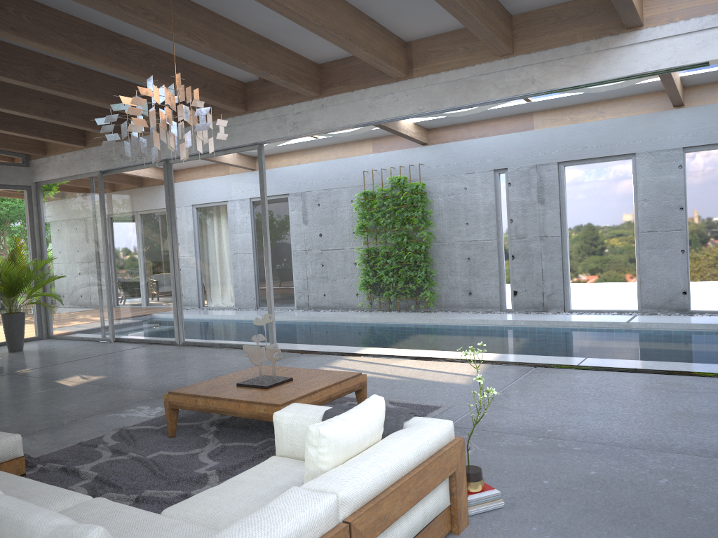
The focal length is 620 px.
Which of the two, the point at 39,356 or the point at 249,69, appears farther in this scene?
the point at 39,356

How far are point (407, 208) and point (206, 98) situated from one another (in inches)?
196

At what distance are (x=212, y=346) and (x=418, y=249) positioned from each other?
443 centimetres

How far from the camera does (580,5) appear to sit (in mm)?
5783

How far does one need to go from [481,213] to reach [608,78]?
208 inches

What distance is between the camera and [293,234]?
43.3 feet

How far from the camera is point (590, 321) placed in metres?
9.15

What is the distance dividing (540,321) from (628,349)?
2277mm

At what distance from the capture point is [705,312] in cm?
921

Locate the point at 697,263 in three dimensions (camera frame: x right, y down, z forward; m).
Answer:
(5.04, -0.09, 9.26)

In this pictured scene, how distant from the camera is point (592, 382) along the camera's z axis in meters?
5.52

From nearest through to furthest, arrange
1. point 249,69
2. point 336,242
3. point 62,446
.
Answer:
point 62,446
point 249,69
point 336,242

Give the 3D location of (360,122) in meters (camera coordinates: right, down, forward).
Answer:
(0.01, -1.69, 7.17)

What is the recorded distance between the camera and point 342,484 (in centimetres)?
218

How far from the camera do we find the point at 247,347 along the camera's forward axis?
4755 millimetres

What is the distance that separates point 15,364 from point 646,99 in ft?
32.4

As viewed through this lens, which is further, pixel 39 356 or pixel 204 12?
pixel 39 356

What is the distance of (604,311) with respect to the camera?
393 inches

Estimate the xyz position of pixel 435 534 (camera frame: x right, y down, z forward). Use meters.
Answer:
(0.33, 1.15, 2.70)

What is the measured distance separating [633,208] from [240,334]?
628cm

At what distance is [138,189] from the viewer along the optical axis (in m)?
9.53

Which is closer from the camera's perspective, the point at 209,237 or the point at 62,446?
the point at 62,446

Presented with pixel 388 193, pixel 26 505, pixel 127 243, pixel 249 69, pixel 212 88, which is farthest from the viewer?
pixel 388 193
